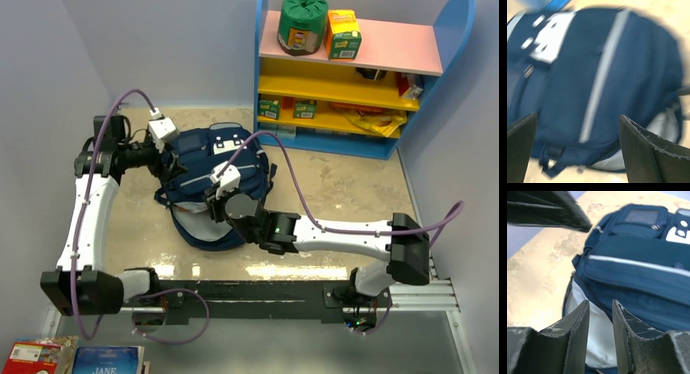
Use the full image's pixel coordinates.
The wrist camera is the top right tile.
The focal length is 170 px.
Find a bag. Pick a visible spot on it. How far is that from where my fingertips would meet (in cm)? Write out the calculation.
Where the fingertips would meet: at (574, 120), depth ≈ 14.8 cm
Bag: at (575, 74), depth ≈ 29.1 cm
Forward = object depth - fingertip depth = 29.1 - 14.8 = 14.3 cm
Right of the fingertips ≈ -0.6 cm
Down from the fingertips ≈ -5.6 cm
Straight-line distance = √(forward² + right² + down²) = √(14.3² + (-0.6)² + (-5.6)²) = 15.4 cm
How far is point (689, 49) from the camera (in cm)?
45.4
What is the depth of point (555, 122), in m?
0.297
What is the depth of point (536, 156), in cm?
34.3
